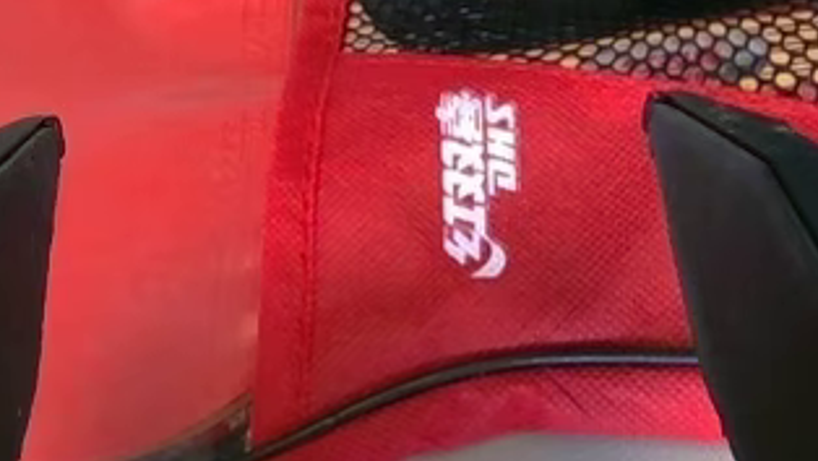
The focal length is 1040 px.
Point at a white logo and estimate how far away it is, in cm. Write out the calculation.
Pixel: (478, 181)
Endpoints: (475, 91), (482, 276)
Apparent size = √((482 - 475)² + (276 - 91)²) = 185 px
Real size ≈ 3.9 cm
Depth = focal length × real size / apparent size = 1040 × 3.9 / 185 = 21.9 cm
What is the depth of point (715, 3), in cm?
22.2
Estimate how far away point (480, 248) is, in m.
0.198
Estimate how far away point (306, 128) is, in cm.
22.2
